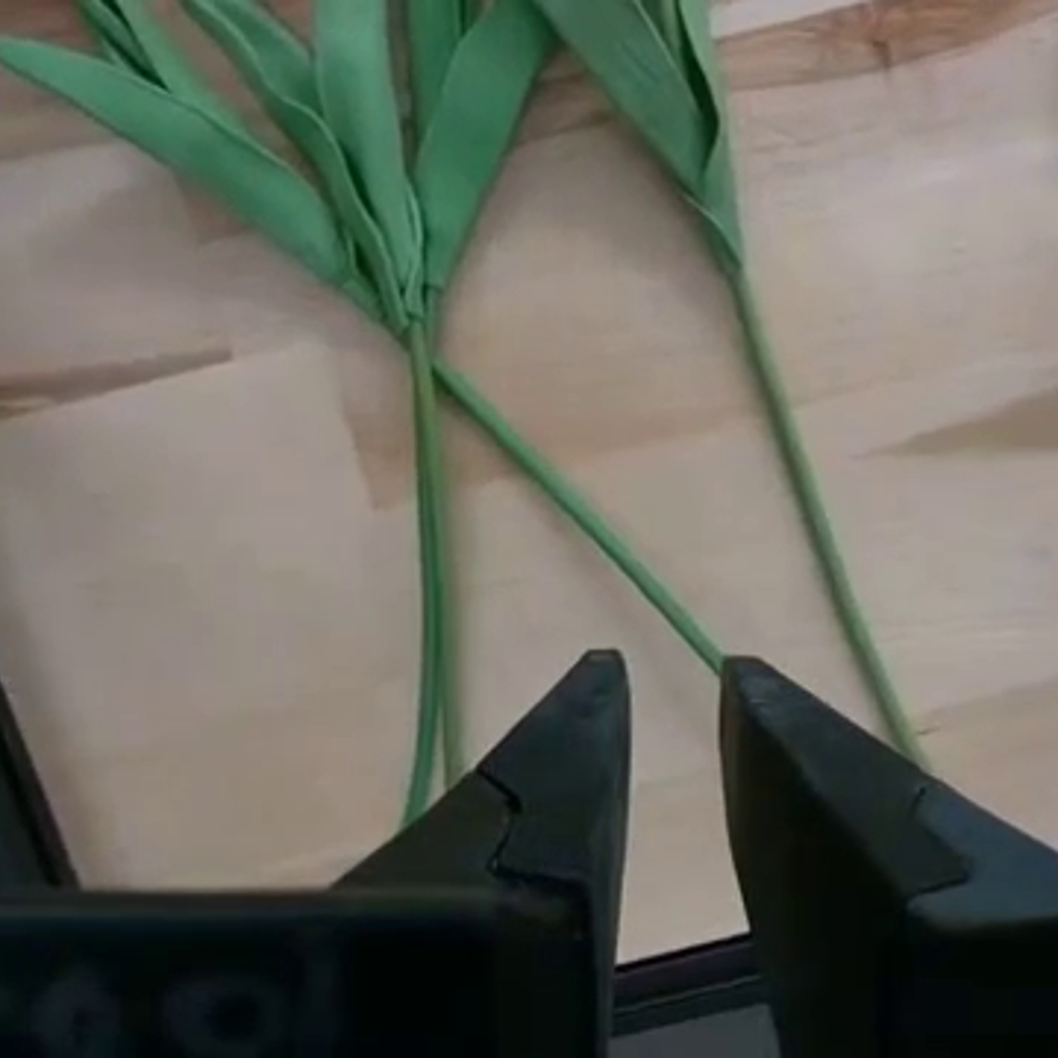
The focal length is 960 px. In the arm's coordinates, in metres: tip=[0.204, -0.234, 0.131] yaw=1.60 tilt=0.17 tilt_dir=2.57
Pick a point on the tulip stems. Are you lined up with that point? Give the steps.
Tulip stems: pixel (586, 524)
Spot straight below the gripper: (589, 503)
Offset right in the image: about 0.000 m
Offset up in the image: about -0.005 m
Image right, in the arm's axes = (cos(yaw), sin(yaw)) = (cos(1.60), sin(1.60)) = (-0.029, 1.000)
Image up, in the arm's axes = (-sin(yaw), cos(yaw)) = (-1.000, -0.029)
Move = offset right * image right + offset up * image up = 0.000 * (-0.029, 1.000) + (-0.005) * (-1.000, -0.029) = (0.005, 0.000) m
Goal = tip + move = (0.204, -0.234) + (0.005, 0.000) = (0.209, -0.234) m
Length of the move = sqrt(0.005^2 + 0.000^2) = 0.005 m
Lined up (within 0.02 m)? 0.005 < 0.02, so yes
